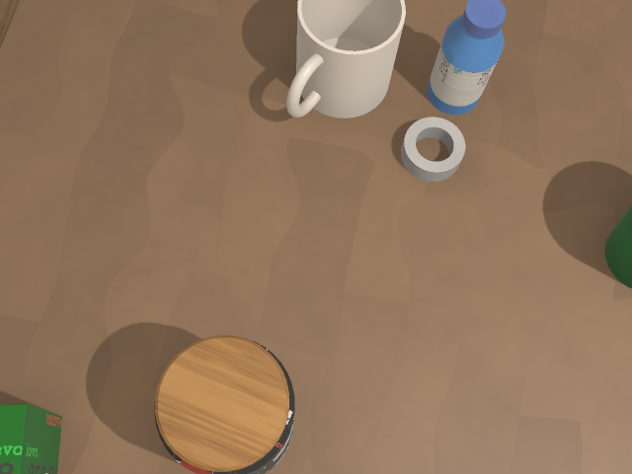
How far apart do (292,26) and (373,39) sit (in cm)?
7.7

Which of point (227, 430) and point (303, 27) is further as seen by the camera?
point (303, 27)

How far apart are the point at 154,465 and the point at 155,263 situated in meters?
0.154

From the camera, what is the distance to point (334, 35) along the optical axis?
648 millimetres

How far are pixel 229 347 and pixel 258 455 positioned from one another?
0.064 meters

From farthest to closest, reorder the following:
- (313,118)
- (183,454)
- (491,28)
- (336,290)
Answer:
1. (313,118)
2. (336,290)
3. (491,28)
4. (183,454)

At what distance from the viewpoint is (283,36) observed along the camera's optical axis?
0.656 m

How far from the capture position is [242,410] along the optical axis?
417 millimetres

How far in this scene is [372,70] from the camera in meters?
0.567

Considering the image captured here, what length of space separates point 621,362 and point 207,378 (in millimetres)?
334

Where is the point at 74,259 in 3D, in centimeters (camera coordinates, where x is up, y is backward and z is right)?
(-1.8, -57.8, -19.2)

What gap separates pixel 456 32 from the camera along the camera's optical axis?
555 millimetres

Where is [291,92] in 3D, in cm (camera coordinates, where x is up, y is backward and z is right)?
(11.1, -55.6, -1.9)

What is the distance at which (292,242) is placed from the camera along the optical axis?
58.9 cm

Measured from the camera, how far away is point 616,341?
57.1 centimetres

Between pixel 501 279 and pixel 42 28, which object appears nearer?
pixel 501 279

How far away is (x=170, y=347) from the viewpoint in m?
0.557
